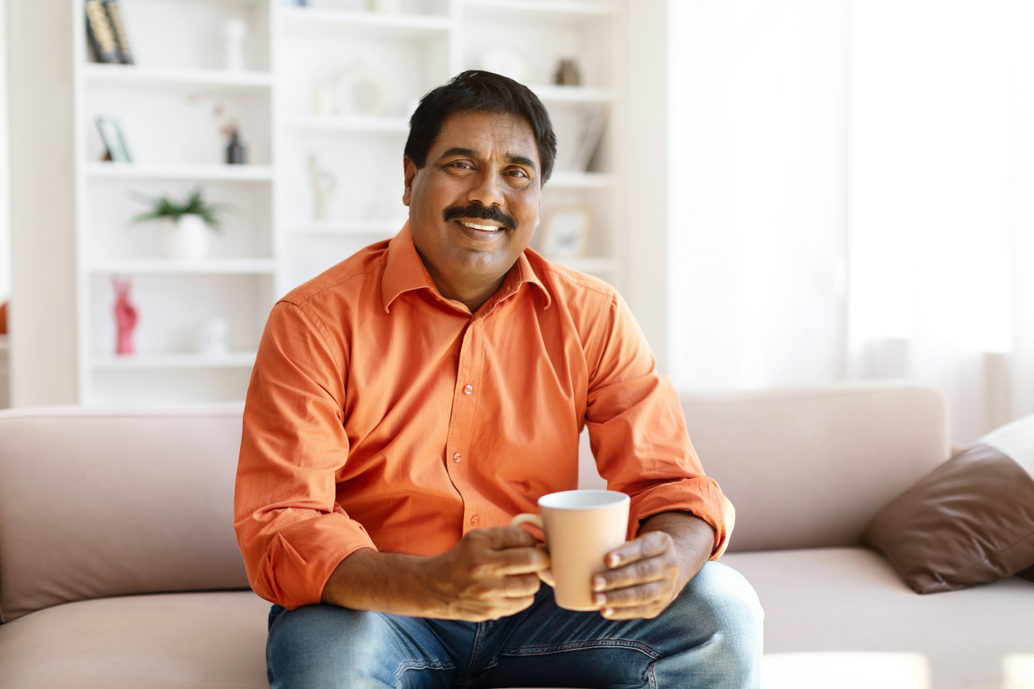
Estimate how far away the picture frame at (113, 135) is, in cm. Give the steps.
Edge pixels: (103, 114), (120, 162)
Real size: about 19.5 cm
Apparent size = sqrt((120 - 103)^2 + (162 - 114)^2) = 51 px
Focal length: about 920 px
Distance from the camera = focal length * real size / apparent size = 920 * 19.5 / 51 = 351.8 cm
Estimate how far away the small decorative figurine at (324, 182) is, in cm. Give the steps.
Edge pixels: (313, 152), (321, 219)
Real size: about 28.0 cm
Apparent size = sqrt((321 - 313)^2 + (219 - 152)^2) = 67 px
Distance from the camera = focal length * real size / apparent size = 920 * 28.0 / 67 = 384.5 cm
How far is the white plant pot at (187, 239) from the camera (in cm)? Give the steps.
Edge pixels: (160, 236), (208, 236)
Real size: about 18.7 cm
Apparent size = 208 - 160 = 48 px
Distance from the camera = focal length * real size / apparent size = 920 * 18.7 / 48 = 358.4 cm
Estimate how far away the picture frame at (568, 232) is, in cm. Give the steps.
Edge pixels: (565, 207), (565, 257)
Real size: about 22.6 cm
Apparent size = 257 - 207 = 50 px
Distance from the camera = focal length * real size / apparent size = 920 * 22.6 / 50 = 415.8 cm
